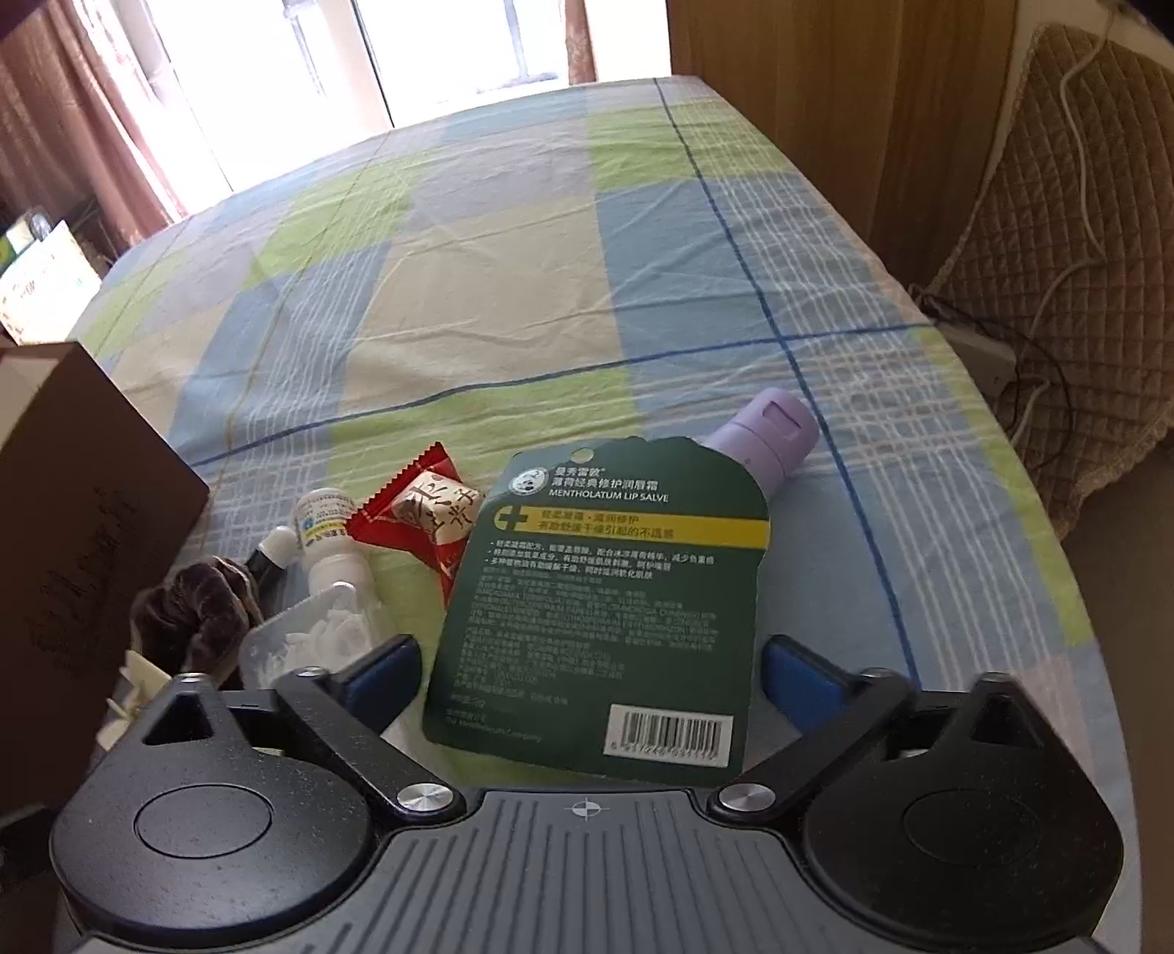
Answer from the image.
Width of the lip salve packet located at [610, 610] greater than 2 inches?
Yes.
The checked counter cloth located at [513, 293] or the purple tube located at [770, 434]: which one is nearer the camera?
The purple tube is nearer.
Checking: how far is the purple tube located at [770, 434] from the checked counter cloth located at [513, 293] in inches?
Somewhere around 6.9 inches.
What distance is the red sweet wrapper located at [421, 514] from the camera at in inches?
Its depth is about 7.3 inches.
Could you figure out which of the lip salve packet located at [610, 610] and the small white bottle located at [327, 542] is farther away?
the small white bottle
